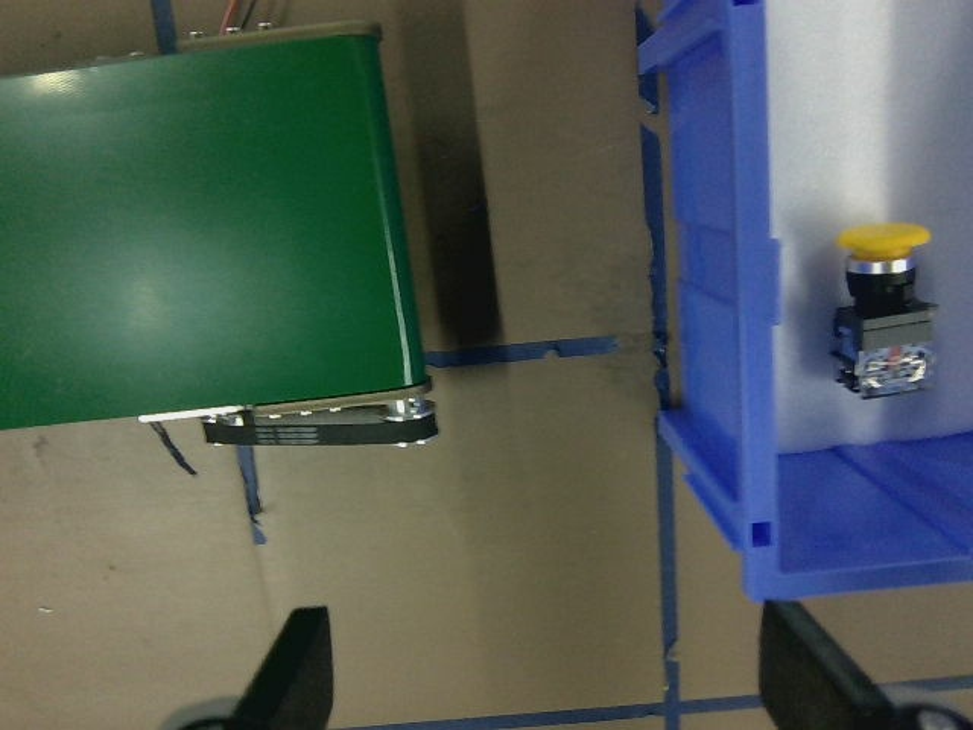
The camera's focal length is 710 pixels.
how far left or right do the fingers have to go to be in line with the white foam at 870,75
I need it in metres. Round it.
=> 0.17 metres right
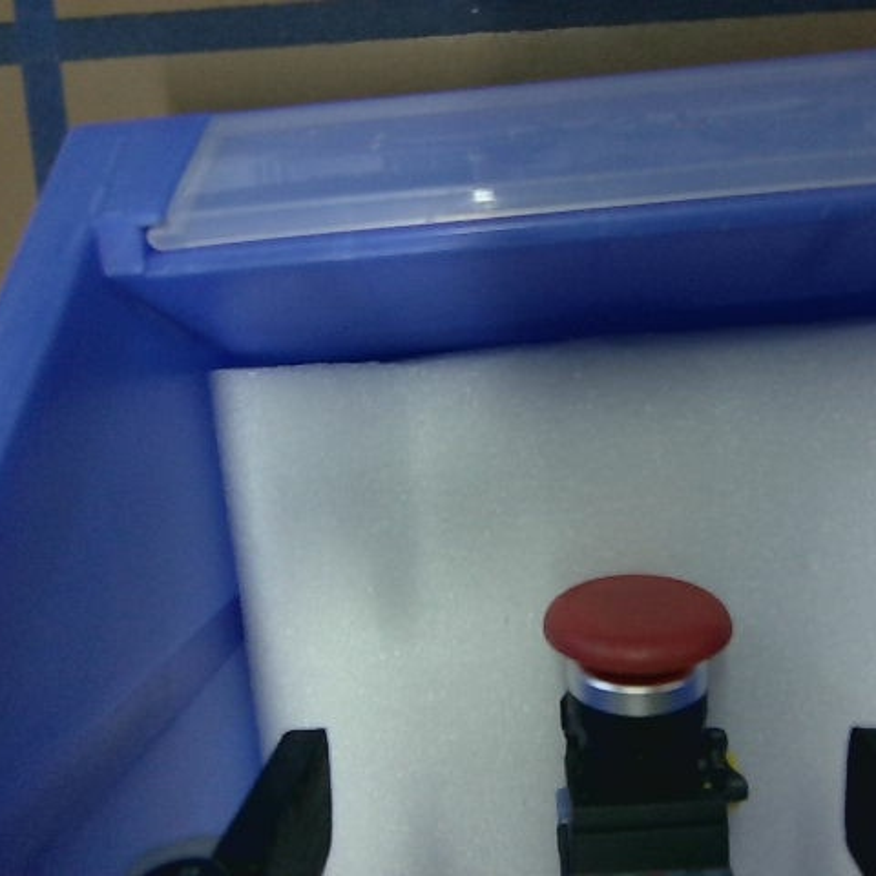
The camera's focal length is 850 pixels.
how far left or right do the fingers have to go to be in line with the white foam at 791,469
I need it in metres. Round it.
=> 0.05 metres right
